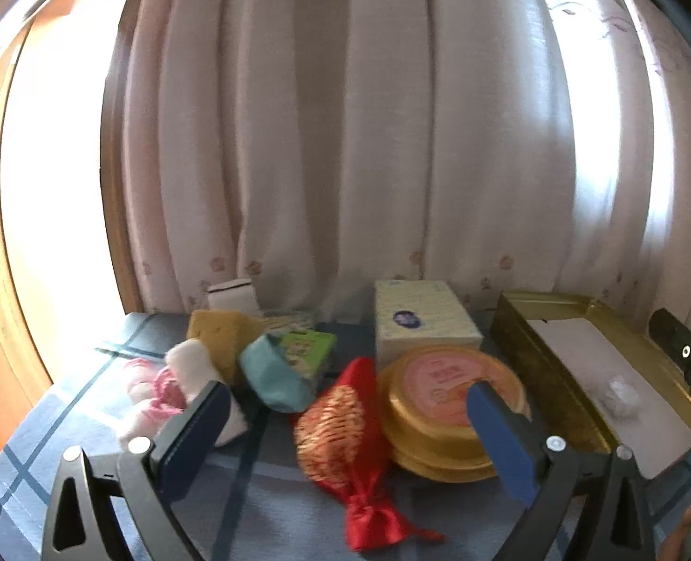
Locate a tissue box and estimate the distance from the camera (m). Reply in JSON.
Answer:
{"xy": [421, 320], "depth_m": 0.247}

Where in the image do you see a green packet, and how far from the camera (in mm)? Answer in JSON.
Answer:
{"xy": [304, 352], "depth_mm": 241}

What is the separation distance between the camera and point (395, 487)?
0.145 metres

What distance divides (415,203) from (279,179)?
5.75 inches

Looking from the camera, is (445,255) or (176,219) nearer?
(176,219)

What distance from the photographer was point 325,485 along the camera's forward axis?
0.442ft

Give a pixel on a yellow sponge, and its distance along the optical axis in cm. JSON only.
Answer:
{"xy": [221, 338], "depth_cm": 20.7}

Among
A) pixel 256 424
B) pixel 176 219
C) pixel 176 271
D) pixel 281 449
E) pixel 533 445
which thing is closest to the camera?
pixel 533 445

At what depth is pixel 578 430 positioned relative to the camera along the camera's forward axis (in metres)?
0.138

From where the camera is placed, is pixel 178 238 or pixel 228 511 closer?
pixel 228 511

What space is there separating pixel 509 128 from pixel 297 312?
326 mm

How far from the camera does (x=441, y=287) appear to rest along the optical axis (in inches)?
12.51

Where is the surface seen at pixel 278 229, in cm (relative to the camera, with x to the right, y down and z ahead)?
(-7.0, -5.4, 29.0)

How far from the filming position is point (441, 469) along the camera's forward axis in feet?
0.409

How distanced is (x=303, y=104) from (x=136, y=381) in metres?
0.286

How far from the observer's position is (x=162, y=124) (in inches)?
8.83

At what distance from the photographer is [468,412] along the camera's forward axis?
0.098 metres

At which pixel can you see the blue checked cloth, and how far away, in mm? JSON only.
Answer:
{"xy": [272, 520], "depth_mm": 119}

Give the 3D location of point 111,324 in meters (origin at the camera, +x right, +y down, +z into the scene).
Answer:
(-0.340, 0.056, 0.307)

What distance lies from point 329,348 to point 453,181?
8.70 inches

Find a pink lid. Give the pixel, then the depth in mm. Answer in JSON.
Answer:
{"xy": [449, 394], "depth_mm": 160}

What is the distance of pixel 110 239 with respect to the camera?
34.9 cm
